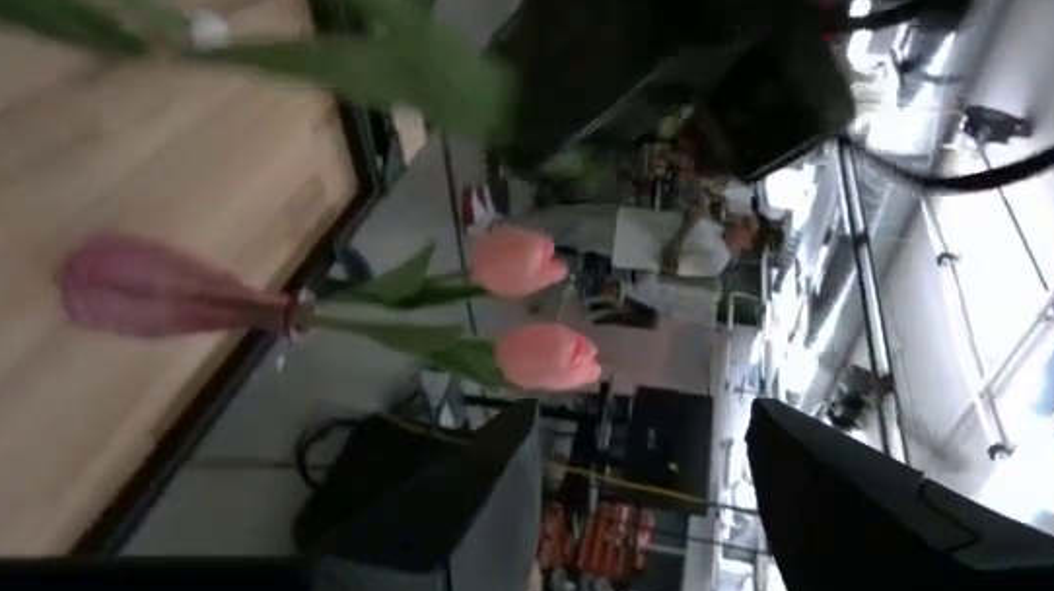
(1) What does the pink tulip @ [543, 352] measure across (mm)?
Solution: 33
(2) I'd like the real length of the pink tulip @ [543, 352], please. Report lengths in mm.
Solution: 51
(3) i need the depth for the pink tulip @ [543, 352]
Report lengths in mm.
Solution: 318
